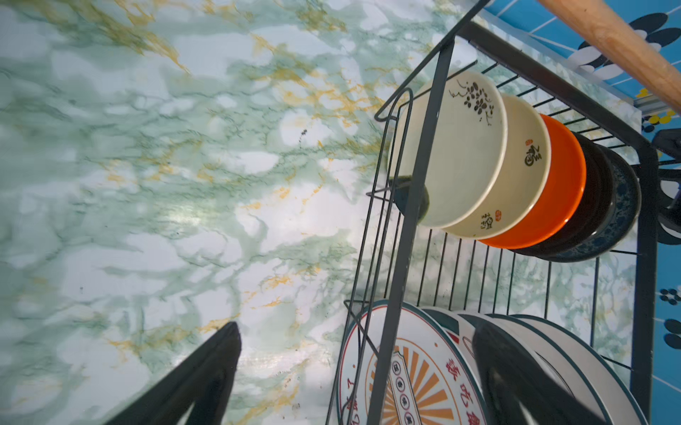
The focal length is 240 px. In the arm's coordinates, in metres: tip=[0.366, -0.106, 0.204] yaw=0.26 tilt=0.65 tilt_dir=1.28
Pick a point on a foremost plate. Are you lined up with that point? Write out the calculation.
Foremost plate: at (431, 383)
Going straight down, the gripper lands at: (290, 257)
Gap right in the image ≈ 0.101 m
Gap up in the image ≈ -0.085 m
Image right, in the arm's axes = (cos(yaw), sin(yaw)) = (cos(0.26), sin(0.26)) = (0.966, 0.257)
Image up, in the arm's axes = (-sin(yaw), cos(yaw)) = (-0.257, 0.966)
Move = gap right × image right + gap up × image up = 0.101 × (0.966, 0.257) + (-0.085) × (-0.257, 0.966) = (0.119, -0.056) m
Goal = tip + move = (0.366, -0.106) + (0.119, -0.056) = (0.485, -0.162) m
Distance to move = √(0.119² + (-0.056)²) = 0.132 m
Lined up (within 0.02 m)? 0.132 ≥ 0.02, so no
